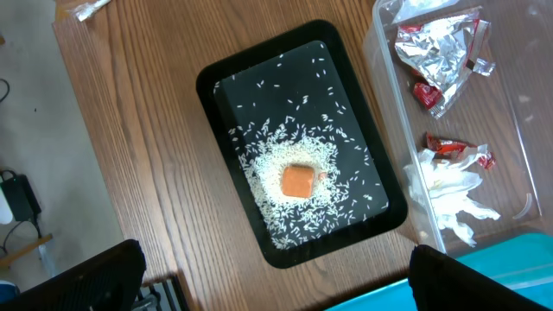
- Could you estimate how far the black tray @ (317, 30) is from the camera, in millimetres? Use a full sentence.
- Seen from the camera, the black tray @ (317, 30) lies at a depth of 366 millimetres.
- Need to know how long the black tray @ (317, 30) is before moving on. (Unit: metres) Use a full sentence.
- The object referred to as the black tray @ (317, 30) is roughly 0.290 metres long.
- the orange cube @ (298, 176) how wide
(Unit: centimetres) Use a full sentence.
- The width across the orange cube @ (298, 176) works out to 3.8 centimetres.
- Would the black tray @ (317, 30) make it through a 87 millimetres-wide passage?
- No.
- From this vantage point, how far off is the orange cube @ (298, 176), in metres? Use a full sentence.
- The orange cube @ (298, 176) lies at roughly 0.356 metres from the camera.
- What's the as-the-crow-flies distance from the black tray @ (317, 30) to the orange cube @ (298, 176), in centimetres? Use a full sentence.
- Measured point to point, the black tray @ (317, 30) and the orange cube @ (298, 176) are 19.2 centimetres apart.
